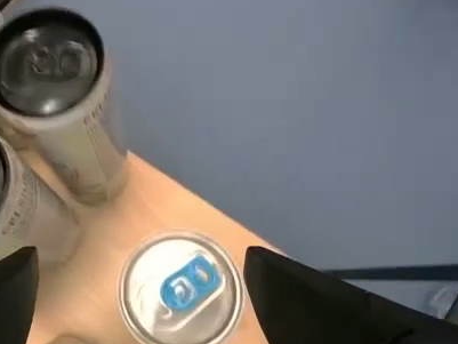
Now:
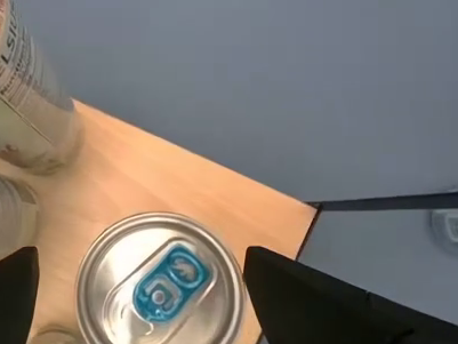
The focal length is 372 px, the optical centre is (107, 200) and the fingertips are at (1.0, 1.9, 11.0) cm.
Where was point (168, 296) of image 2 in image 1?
[186, 291]
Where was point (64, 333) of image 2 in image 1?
[79, 339]
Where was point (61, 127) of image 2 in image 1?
[115, 167]
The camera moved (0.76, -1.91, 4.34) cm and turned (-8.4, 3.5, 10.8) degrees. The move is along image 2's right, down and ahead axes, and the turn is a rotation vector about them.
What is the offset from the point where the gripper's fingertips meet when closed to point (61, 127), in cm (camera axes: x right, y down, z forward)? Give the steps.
Same point in image 1: (115, 167)
Lens distortion: small
Corrected for the turn = (115, 167) rotated by (8.4, -3.5, -10.8) degrees = (81, 112)
Shift in x = 81 - 61 = 20 px
Pixels from centre = 81 - 107 = -26 px
Depth = (focal length * move right - pixels from centre * move ahead) / shift = (372 * 0.76 - (-26) * 4.34) / 20 = (282.72 - (-112.84)) / 20 = 395.56 / 20 = 19.8 cm
Right of the camera = (x - centre x) * depth / focal length = (61 - 107) * 19.8 / 372 = -2.4 cm
Down from the camera = (y - centre y) * depth / focal length = (127 - 200) * 19.8 / 372 = -3.9 cm
From the fingertips = (right, down, depth) - fingertips = (-2.4, -3.9, 19.8) - (1.0, 1.9, 11.0) = (-3.4, -5.8, 8.8) cm
Would the fingertips close on that exact spot? no
